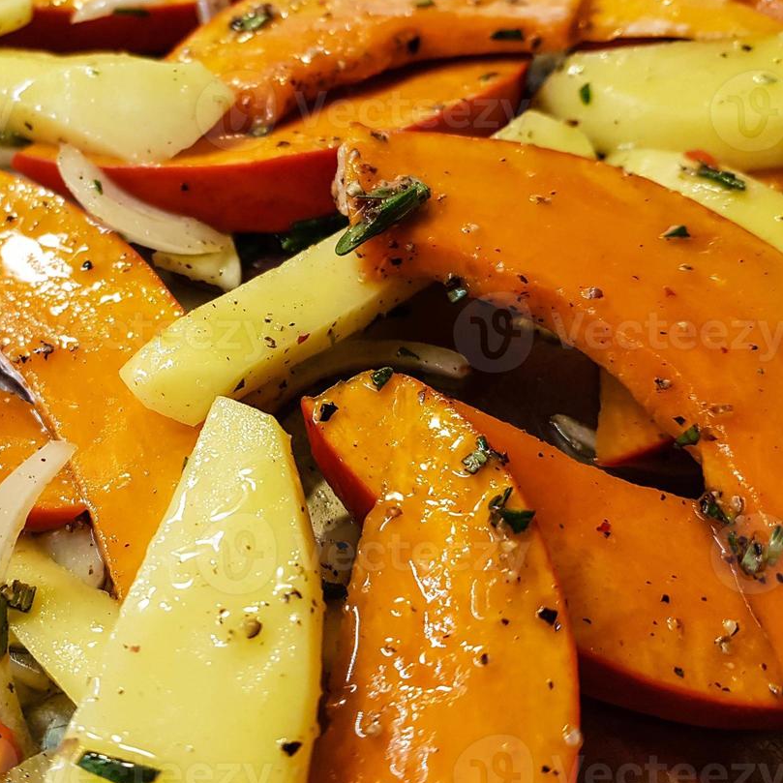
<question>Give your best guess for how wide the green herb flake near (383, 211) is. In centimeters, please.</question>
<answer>0.6 cm</answer>
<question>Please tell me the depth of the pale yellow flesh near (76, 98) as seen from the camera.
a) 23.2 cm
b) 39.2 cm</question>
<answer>a</answer>
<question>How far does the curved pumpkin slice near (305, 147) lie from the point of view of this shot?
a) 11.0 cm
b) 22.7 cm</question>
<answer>b</answer>
